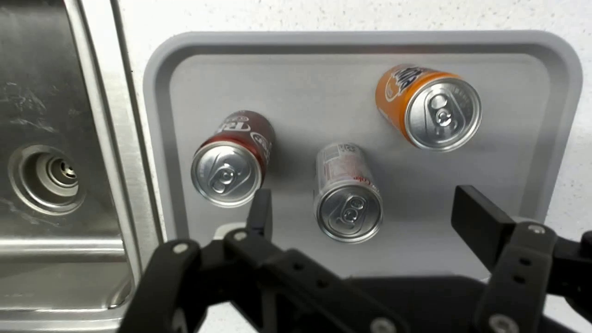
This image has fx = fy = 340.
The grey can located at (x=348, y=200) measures 0.050 m across.
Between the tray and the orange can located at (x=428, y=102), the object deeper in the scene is the tray.
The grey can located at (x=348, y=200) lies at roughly 0.266 m from the camera.
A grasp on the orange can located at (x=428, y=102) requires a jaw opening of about 0.055 m.
